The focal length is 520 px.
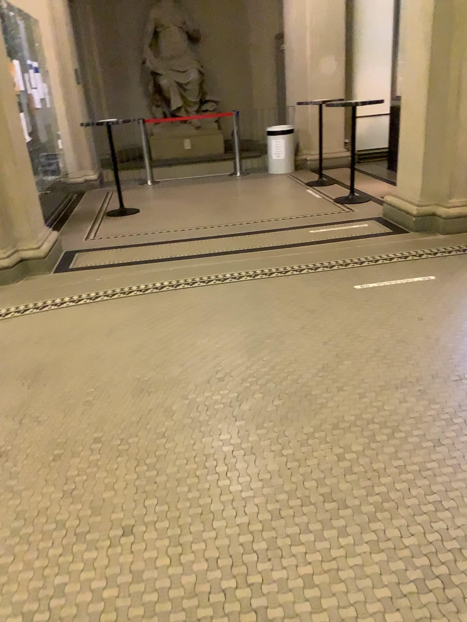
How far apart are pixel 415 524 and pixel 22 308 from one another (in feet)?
9.96

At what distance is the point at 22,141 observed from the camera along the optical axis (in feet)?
14.3

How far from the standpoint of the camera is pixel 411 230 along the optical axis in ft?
15.8

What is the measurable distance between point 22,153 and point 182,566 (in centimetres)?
378

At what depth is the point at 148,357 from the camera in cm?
294

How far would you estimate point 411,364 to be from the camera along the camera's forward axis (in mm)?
2635

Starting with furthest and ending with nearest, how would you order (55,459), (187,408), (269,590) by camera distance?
(187,408) → (55,459) → (269,590)

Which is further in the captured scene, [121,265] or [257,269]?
[121,265]

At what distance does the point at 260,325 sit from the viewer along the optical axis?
10.6 ft

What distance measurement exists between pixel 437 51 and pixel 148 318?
3309 millimetres

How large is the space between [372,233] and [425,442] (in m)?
3.14

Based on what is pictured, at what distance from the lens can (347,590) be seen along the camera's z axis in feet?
4.92

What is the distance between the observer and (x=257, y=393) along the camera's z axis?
250 cm

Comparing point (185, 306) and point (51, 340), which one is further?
point (185, 306)

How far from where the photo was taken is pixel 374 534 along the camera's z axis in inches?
65.9

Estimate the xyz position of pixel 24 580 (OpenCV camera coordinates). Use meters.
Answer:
(-0.65, 0.86, 1.61)

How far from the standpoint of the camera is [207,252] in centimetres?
472

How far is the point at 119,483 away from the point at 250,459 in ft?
1.70

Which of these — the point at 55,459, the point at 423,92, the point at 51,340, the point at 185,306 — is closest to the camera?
the point at 55,459

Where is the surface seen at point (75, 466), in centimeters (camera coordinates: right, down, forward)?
(-63, 66, 208)

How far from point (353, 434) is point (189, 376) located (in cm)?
92

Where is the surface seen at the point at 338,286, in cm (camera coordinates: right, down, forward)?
(77, -13, 374)

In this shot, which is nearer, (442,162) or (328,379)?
(328,379)
